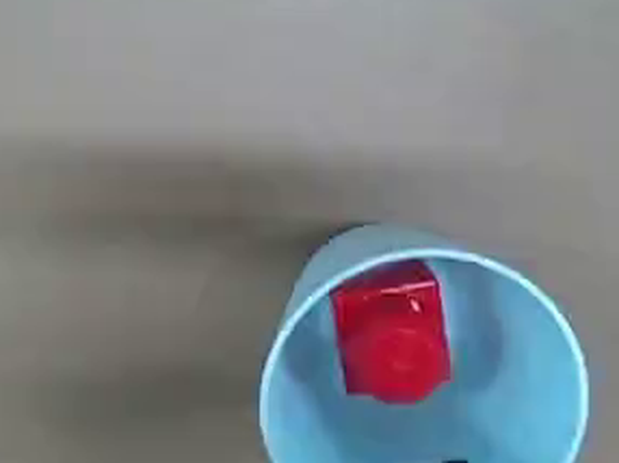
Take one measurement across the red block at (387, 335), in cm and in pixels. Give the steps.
Actual span ≈ 2.9 cm
Edges: (338, 343), (445, 326)
Span in the image = √((445 - 338)² + (343 - 326)²) = 108 px
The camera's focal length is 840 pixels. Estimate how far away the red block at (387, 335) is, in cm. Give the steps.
Distance = focal length × actual span / span in the image = 840 × 2.9 / 108 = 22.6 cm
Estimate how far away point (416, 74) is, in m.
0.261
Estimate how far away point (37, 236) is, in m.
0.270
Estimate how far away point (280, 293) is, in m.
0.274
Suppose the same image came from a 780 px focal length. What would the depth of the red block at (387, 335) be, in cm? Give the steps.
Distance = focal length × actual span / span in the image = 780 × 2.9 / 108 = 20.9 cm
